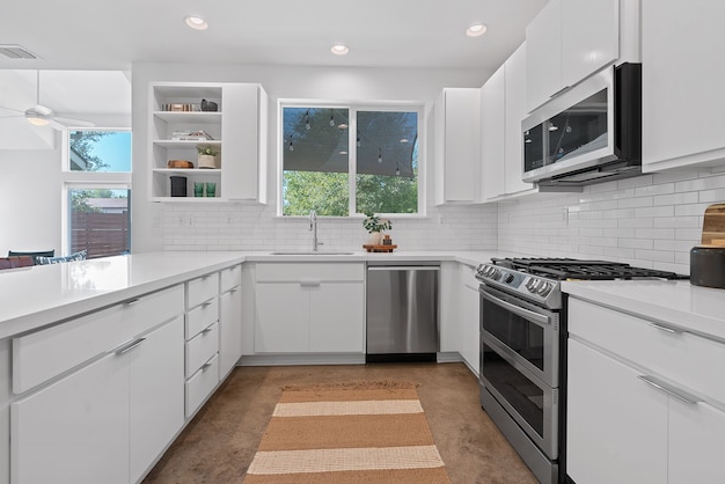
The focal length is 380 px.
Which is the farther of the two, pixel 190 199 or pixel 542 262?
pixel 190 199

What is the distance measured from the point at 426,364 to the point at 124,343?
94.2 inches

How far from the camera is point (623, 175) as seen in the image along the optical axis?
1974 mm

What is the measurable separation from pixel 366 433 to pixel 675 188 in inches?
77.3

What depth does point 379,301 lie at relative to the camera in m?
3.14

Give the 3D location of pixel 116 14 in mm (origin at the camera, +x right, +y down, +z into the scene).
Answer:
(-1836, -1699, 2872)

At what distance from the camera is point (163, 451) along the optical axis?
1707 mm

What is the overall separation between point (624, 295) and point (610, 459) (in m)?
0.56

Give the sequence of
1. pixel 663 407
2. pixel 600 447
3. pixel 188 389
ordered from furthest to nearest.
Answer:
pixel 188 389 > pixel 600 447 > pixel 663 407

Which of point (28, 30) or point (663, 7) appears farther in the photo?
point (28, 30)

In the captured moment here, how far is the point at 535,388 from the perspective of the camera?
5.65ft

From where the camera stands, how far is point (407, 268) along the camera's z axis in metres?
3.15

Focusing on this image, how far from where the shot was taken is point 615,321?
4.15 feet

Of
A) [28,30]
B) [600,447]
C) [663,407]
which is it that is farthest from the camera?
[28,30]

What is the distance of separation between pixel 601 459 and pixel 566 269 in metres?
0.82

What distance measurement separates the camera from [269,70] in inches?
146

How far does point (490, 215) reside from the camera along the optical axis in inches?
149

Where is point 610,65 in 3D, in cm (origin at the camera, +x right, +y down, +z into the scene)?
(108, -77, 165)

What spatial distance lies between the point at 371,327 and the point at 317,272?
2.06 ft

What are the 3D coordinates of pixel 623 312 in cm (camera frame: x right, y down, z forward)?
(86, 23, 125)

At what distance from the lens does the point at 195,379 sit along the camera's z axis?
6.82ft

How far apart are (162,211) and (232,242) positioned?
723mm

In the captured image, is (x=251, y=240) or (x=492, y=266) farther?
(x=251, y=240)
